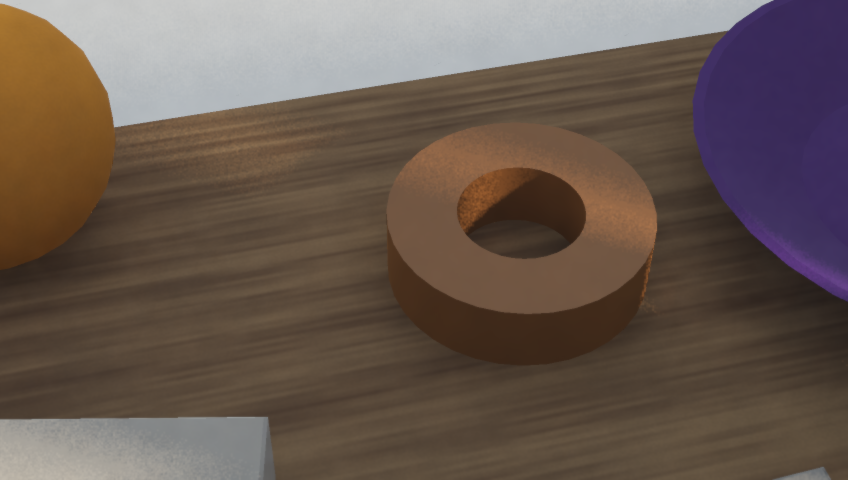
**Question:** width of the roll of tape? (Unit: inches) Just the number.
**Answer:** 2.5

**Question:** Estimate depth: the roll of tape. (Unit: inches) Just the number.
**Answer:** 12.6

